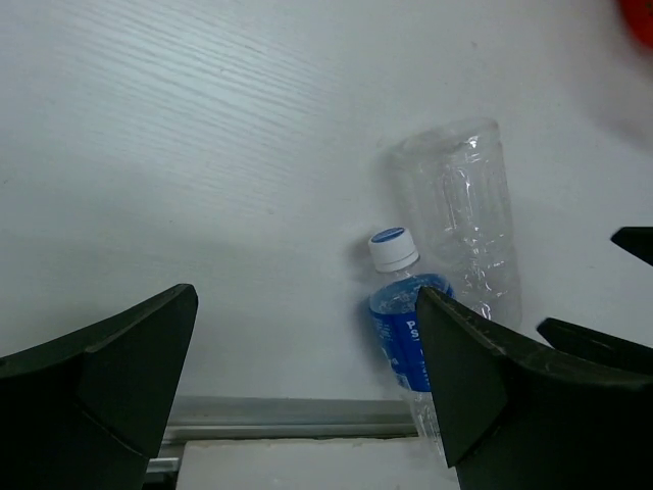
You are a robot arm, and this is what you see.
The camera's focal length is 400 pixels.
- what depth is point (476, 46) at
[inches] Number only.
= 12.5
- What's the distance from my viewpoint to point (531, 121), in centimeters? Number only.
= 35.2
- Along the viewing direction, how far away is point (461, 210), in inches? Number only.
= 13.2
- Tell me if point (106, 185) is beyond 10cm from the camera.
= Yes.
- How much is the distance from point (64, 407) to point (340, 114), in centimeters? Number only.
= 24.6
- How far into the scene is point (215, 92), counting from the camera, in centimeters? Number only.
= 24.3
